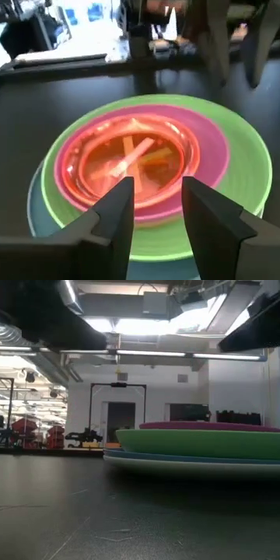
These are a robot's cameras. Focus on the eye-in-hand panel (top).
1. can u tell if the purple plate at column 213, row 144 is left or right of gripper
Confirmed: right.
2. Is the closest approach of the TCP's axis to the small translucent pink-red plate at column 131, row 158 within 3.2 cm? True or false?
false
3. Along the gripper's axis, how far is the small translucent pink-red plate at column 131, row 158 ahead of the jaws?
Roughly 18.7 cm.
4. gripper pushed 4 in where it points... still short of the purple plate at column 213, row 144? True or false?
true
